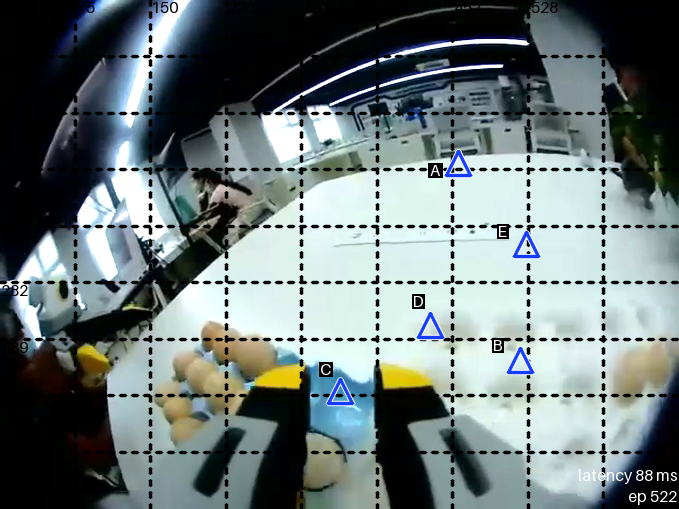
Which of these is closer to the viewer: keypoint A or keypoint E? keypoint E
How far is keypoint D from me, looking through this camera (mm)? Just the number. 191
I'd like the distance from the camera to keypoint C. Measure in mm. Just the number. 148
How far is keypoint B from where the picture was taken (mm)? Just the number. 120
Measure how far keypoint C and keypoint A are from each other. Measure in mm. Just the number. 774
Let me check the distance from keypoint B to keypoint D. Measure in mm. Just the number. 92
